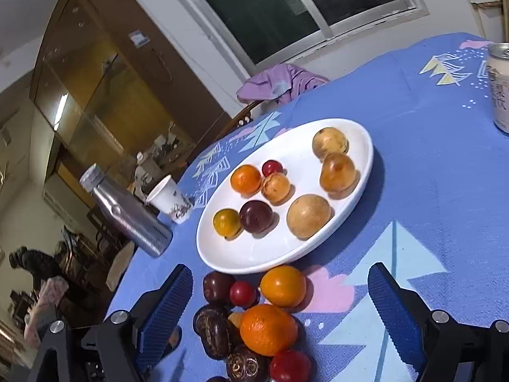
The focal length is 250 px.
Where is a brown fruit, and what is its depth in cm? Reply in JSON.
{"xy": [309, 213], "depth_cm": 22.5}
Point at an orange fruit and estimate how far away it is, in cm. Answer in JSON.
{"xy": [267, 330], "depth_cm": 16.2}
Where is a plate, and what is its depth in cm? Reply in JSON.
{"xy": [245, 254], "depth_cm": 28.1}
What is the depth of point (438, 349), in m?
0.053
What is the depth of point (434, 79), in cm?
31.2
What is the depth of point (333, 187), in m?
0.240
